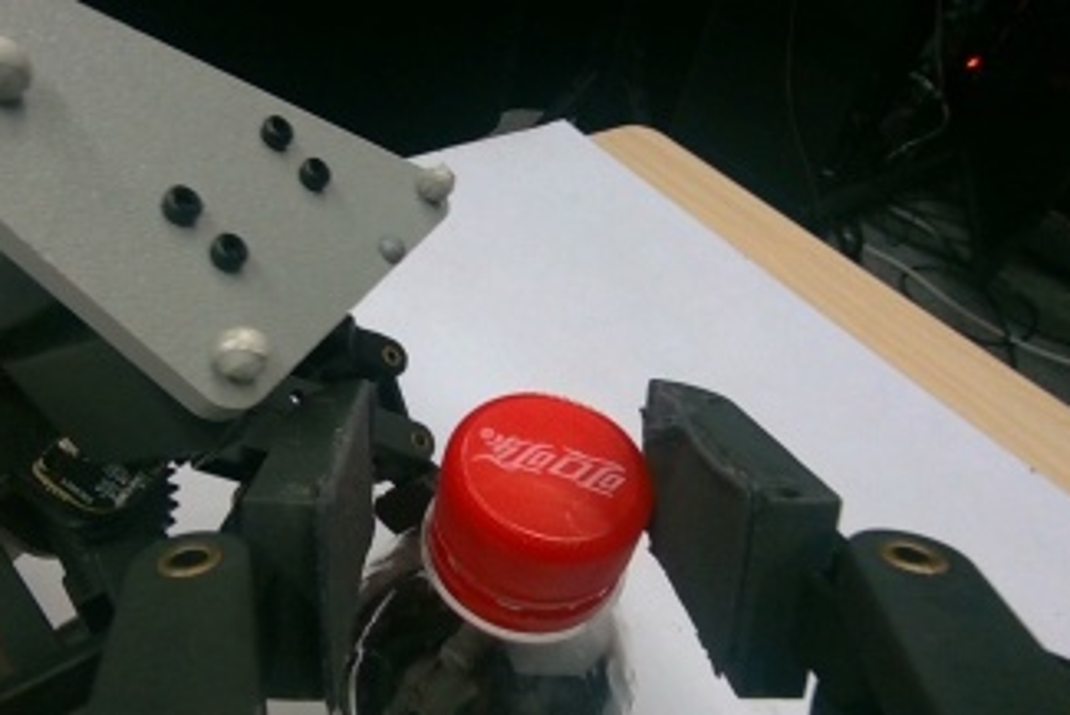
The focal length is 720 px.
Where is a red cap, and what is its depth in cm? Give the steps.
Location: (541, 505)
Opposite edges: (443, 471), (627, 558)
Size in the image = sqrt((627 - 443)^2 + (558 - 471)^2) = 204 px
Real size: about 2.7 cm
Depth = focal length * real size / size in the image = 720 * 2.7 / 204 = 9.5 cm
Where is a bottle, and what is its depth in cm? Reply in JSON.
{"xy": [488, 677], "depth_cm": 11.6}
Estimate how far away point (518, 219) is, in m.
0.482
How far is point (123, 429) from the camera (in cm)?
11.9
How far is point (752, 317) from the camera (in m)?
0.432
